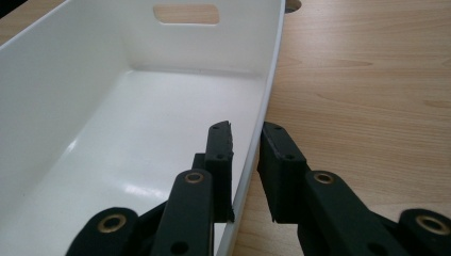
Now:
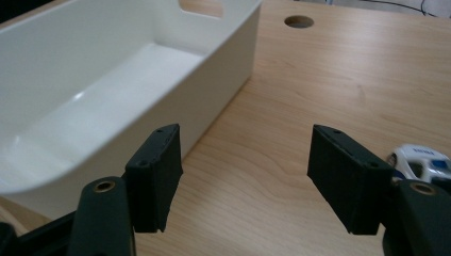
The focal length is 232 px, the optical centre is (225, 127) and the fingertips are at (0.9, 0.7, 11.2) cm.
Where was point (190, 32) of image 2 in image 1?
[177, 48]
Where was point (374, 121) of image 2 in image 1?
[421, 111]
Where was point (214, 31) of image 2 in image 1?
[210, 42]
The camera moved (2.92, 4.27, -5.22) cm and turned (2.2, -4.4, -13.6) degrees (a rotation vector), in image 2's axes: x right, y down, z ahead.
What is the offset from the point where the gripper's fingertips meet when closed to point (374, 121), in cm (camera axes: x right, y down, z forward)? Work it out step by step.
Same point in image 1: (421, 111)
Lens distortion: small
With the camera's turn undone = (421, 111) rotated by (-2.2, 4.4, 13.6) degrees = (451, 171)
Parallax in x = 451 - 374 = 77 px
Pixels from centre = 451 - 225 = 226 px
Depth = (focal length * move right - pixels from centre * move ahead) / parallax = (232 * 2.92 - 226 * (-5.22)) / 77 = (677.44 - (-1179.72)) / 77 = 1857.16 / 77 = 24.1 cm
Right of the camera ≈ 15.7 cm
Down from the camera ≈ -0.7 cm
From the fingertips = (right, down, depth) - fingertips = (15.7, -0.7, 24.1) - (0.9, 0.7, 11.2) = (14.8, -1.4, 12.9) cm
Between the fingers? no
